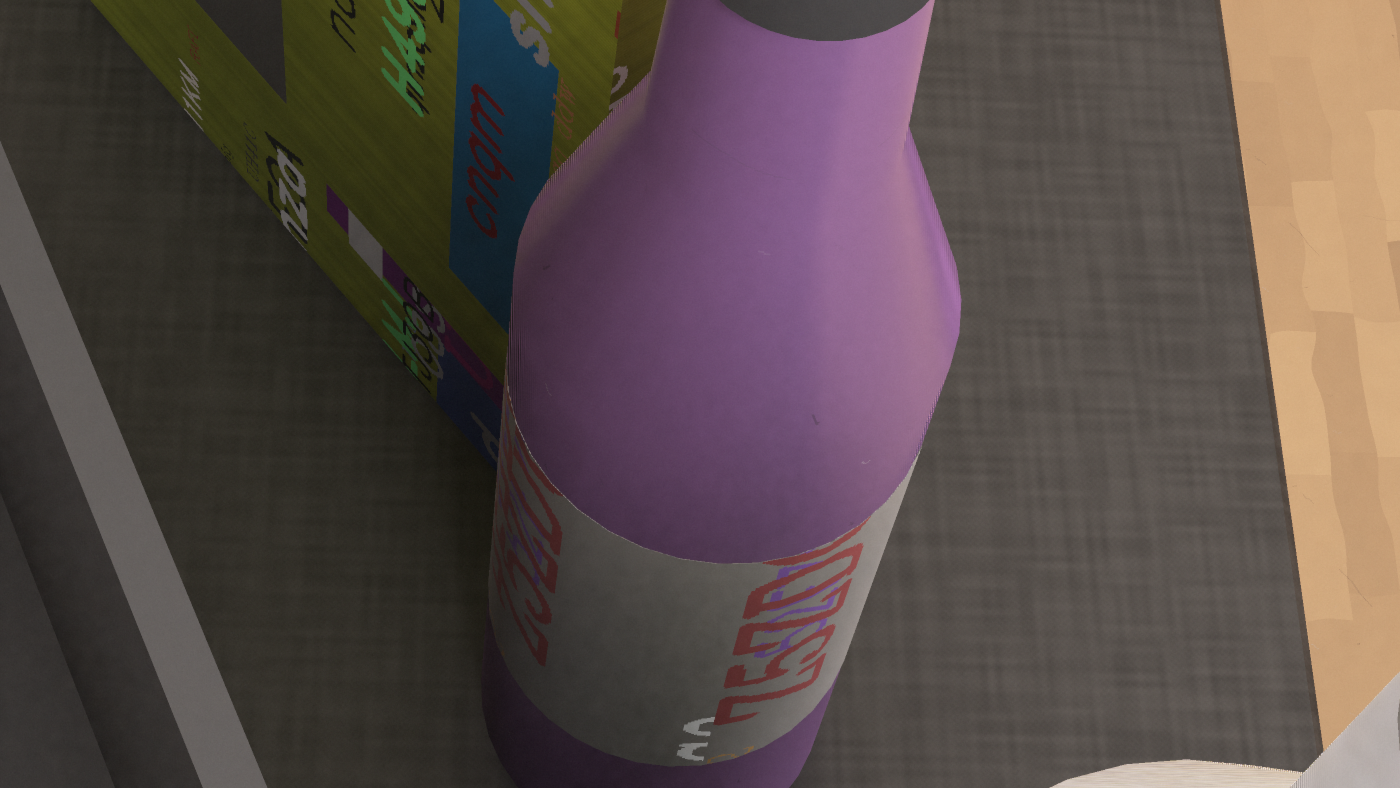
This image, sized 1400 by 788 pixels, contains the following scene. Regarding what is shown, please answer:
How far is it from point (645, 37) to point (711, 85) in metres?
0.065

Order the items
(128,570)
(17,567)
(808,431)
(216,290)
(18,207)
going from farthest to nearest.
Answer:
1. (216,290)
2. (17,567)
3. (808,431)
4. (18,207)
5. (128,570)

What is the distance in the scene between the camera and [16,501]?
17.91 inches

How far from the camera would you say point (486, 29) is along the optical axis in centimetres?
40.4

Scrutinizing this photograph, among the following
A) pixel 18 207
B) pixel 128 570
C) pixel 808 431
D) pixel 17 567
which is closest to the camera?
pixel 128 570

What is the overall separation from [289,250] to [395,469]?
5.1cm

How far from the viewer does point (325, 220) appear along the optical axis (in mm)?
509

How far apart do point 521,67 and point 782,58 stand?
0.104 meters

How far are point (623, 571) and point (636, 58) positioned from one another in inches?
2.77

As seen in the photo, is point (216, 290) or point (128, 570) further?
point (216, 290)

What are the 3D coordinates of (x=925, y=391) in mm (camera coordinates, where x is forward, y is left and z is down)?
(365, -29, 0)

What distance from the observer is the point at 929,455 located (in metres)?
0.521

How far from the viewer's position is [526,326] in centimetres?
36.5

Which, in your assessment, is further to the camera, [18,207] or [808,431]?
[808,431]

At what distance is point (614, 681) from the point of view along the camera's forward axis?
0.419 metres

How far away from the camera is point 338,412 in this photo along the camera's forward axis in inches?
20.21

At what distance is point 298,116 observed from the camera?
0.490m

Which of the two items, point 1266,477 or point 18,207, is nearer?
point 18,207

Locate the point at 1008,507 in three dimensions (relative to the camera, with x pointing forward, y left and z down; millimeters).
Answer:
(518, -57, 21)

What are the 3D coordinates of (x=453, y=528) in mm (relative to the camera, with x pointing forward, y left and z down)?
(504, 44, 24)

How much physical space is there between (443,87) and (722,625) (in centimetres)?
9.6

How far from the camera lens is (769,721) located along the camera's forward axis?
1.434 ft

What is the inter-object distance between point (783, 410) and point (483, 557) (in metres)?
0.162
